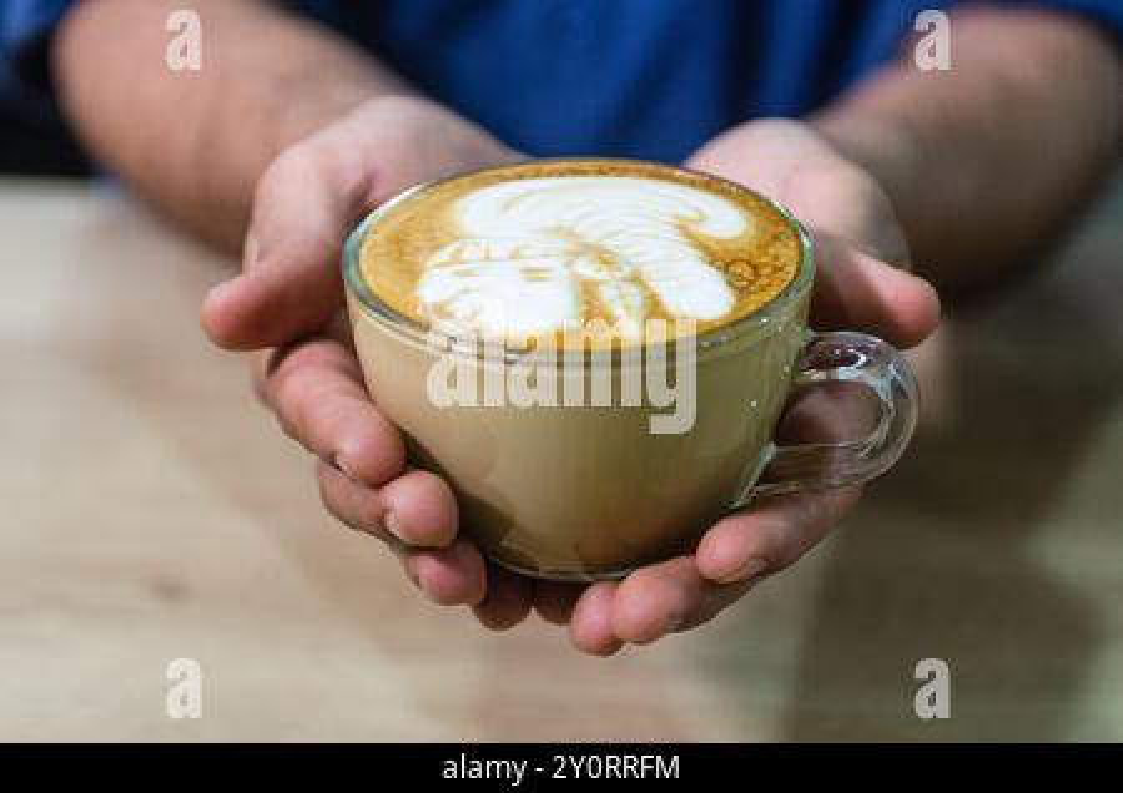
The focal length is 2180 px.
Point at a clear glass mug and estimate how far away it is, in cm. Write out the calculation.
Position in the image: (612, 450)
Edges: (403, 430), (912, 425)
Span in pixels = √((912 - 403)² + (430 - 425)²) = 509 px
Physical span ≈ 11.2 cm
Distance = focal length × physical span / span in pixels = 2180 × 11.2 / 509 = 48.0 cm
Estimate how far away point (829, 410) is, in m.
0.524
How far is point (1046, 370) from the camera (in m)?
0.685
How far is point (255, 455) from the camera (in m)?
0.641
